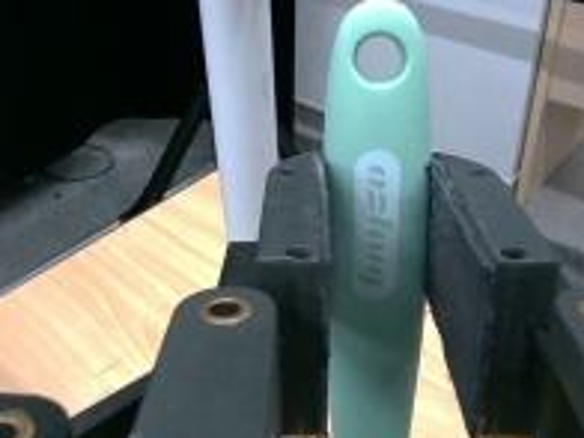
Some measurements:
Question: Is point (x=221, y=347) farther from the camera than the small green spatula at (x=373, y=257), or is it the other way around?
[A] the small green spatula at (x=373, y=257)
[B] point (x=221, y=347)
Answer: A

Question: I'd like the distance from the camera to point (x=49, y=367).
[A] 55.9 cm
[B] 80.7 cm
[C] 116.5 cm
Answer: A

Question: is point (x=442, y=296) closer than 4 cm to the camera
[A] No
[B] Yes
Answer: A

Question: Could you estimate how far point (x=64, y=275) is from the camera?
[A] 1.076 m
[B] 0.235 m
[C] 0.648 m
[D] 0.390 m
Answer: C

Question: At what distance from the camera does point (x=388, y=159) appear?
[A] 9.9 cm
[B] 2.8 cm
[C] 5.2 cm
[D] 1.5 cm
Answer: A

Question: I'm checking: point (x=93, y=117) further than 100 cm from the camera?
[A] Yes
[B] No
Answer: A

